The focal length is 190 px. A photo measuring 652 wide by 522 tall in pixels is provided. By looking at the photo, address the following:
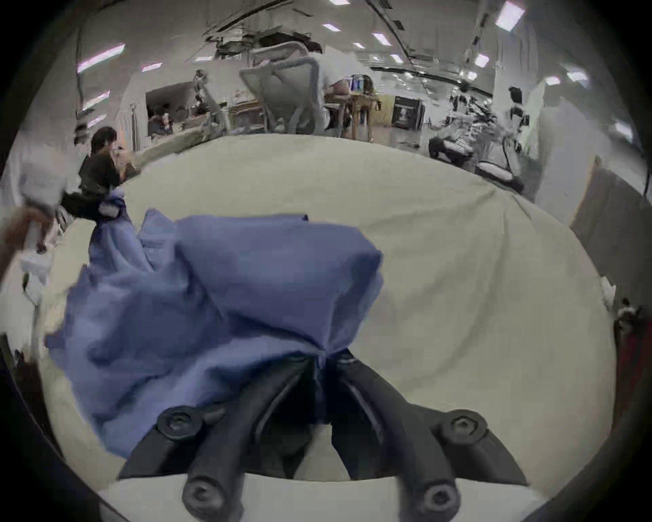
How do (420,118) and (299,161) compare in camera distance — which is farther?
(420,118)

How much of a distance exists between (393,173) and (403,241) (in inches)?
10.54

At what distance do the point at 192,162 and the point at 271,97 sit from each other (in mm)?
678

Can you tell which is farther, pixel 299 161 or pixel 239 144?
pixel 239 144

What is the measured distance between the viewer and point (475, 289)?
17.0 cm

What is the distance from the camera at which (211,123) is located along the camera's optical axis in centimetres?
123.3

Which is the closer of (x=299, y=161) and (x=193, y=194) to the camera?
(x=193, y=194)

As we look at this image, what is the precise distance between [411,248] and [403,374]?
0.471ft

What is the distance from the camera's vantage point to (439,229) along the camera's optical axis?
24.6 cm

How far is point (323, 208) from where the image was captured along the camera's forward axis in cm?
27.1

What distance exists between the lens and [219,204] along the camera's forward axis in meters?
0.288

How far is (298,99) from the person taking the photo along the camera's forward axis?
85.0 centimetres

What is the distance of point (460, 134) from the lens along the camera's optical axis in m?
2.250

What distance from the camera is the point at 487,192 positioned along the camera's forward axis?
0.405 m

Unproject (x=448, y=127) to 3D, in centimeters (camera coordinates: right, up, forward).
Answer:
(201.2, 220.2, 226.4)

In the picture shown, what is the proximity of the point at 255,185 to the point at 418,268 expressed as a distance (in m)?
0.313

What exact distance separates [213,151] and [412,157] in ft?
2.665

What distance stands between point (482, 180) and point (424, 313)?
0.675 m

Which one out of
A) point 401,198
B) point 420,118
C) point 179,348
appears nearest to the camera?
point 179,348

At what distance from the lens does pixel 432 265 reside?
19.4 cm

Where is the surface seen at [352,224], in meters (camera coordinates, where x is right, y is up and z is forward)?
(0.034, 0.047, 0.244)

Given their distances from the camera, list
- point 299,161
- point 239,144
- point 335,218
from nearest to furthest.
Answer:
point 335,218, point 299,161, point 239,144

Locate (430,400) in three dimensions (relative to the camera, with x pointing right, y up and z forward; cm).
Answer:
(7.5, -10.0, 10.2)
